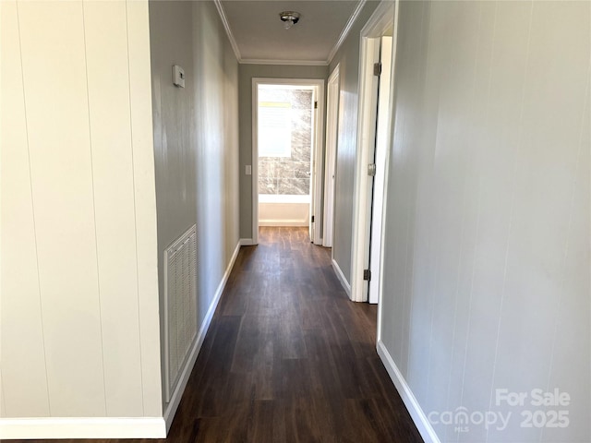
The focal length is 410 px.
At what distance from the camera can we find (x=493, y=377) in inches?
48.9

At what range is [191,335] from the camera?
2.27 metres

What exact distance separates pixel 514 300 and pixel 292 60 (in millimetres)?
4557

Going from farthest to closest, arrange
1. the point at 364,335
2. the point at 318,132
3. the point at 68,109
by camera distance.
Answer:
1. the point at 318,132
2. the point at 364,335
3. the point at 68,109

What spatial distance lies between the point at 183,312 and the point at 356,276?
5.60 feet

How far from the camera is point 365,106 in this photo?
3.11 m

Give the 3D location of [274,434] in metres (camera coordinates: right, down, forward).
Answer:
(-0.09, 0.93, 1.78)

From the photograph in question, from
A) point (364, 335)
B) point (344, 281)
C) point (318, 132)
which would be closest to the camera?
point (364, 335)

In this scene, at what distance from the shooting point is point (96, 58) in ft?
4.88

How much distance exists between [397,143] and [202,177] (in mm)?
1219

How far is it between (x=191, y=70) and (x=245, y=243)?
11.1ft

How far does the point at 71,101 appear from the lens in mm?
1510

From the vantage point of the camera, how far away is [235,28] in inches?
147

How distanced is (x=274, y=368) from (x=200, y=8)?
2186 millimetres

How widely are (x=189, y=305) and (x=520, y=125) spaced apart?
1771mm

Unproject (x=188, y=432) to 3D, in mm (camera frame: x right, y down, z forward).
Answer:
(-465, 920, 1772)

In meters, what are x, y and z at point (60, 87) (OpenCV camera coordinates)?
(-0.87, -0.50, 1.50)

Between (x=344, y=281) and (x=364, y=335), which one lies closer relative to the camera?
(x=364, y=335)

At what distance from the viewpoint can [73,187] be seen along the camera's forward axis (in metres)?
1.56

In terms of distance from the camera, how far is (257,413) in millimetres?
1917

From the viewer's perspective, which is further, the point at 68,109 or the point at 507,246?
the point at 68,109

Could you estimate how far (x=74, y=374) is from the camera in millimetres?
1690

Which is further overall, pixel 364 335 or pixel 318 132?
pixel 318 132
